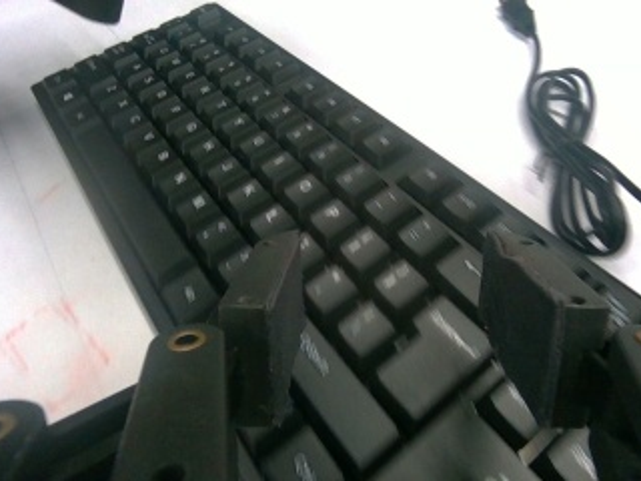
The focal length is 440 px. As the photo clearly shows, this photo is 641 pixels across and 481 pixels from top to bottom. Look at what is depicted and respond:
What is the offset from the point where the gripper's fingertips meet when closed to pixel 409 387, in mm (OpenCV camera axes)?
(8, 36, 11)

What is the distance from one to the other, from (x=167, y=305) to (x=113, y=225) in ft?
0.178

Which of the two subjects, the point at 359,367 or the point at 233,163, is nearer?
the point at 359,367

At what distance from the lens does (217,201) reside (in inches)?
7.36

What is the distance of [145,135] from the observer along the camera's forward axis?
216mm

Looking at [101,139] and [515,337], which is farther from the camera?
[101,139]

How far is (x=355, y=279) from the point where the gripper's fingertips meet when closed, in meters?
0.039

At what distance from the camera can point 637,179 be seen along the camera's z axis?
7.15 inches

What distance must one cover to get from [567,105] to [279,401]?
0.699ft

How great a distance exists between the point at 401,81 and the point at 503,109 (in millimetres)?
61

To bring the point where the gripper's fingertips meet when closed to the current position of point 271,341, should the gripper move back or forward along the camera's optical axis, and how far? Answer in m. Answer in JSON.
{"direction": "back", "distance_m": 0.038}

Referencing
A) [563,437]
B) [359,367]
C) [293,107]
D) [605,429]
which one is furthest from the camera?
[293,107]

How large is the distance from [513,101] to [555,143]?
5.0 cm

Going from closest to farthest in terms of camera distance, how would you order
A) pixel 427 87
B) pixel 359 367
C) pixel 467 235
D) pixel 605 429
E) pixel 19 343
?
pixel 605 429, pixel 359 367, pixel 467 235, pixel 19 343, pixel 427 87

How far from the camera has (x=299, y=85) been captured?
22.0 cm

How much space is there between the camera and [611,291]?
128mm

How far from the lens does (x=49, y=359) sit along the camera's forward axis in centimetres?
17.1

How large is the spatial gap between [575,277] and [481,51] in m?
0.226

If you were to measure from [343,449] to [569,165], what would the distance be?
0.146 m

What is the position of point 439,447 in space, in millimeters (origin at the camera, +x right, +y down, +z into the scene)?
(32, 56, 115)

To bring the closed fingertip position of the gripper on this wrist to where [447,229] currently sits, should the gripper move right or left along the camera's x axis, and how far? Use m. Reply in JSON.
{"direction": "right", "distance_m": 0.028}

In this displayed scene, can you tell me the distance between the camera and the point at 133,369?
0.163m

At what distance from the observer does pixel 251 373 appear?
7.4 cm

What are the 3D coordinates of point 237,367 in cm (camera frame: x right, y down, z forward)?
(-1.4, 2.1, 7.3)

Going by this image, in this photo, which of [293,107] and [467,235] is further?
[293,107]

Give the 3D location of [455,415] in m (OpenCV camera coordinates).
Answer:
(0.038, 0.049, 0.119)

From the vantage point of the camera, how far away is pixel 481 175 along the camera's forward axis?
0.644 feet
